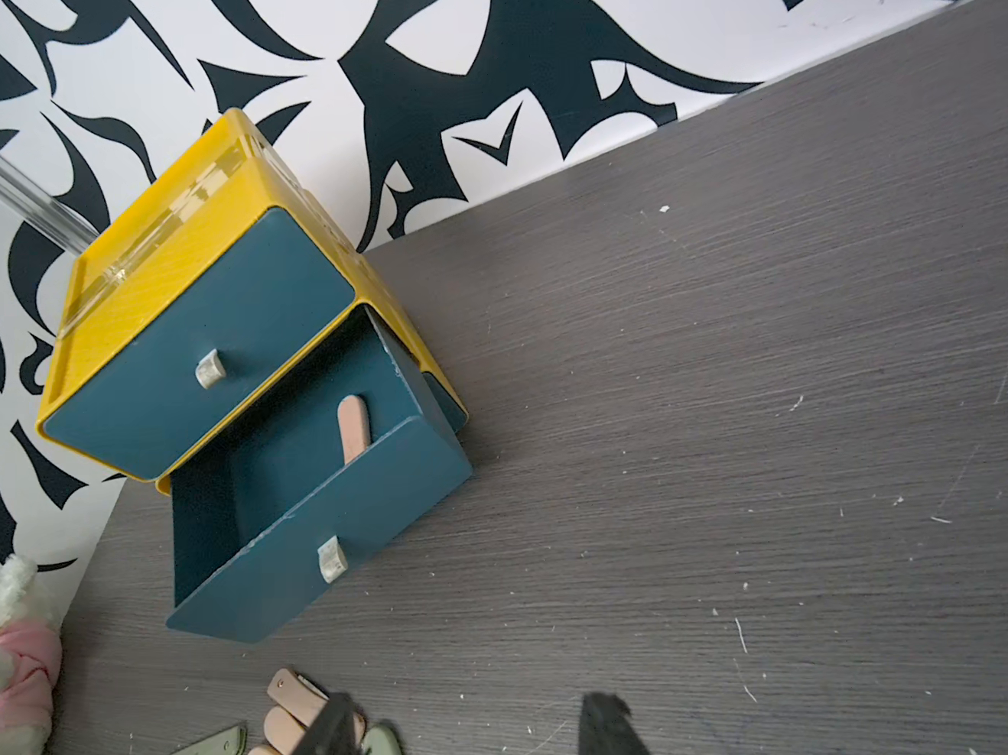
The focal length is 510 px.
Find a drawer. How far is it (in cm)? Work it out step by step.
Position in the image: (254, 310)
Opposite edges: (96, 458), (318, 249)
Size in pixels = √((318 − 96)² + (458 − 249)²) = 305 px
Real size ≈ 18.0 cm
Distance from the camera = focal length × real size ÷ size in pixels = 510 × 18.0 ÷ 305 = 30.1 cm
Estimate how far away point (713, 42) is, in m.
0.466
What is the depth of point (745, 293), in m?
0.371
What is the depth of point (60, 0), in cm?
50.7
